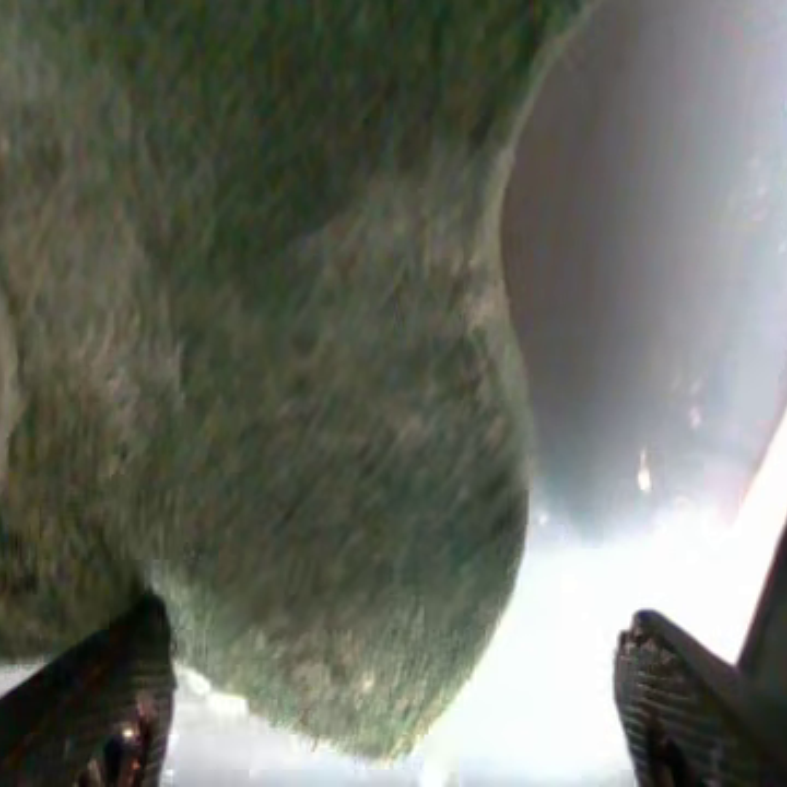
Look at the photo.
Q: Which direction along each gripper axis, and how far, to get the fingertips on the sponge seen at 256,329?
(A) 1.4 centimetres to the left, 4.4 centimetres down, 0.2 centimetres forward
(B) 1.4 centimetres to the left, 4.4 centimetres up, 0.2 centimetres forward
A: B
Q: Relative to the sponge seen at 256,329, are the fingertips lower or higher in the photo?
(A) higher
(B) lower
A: B
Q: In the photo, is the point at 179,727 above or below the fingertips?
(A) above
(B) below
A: B
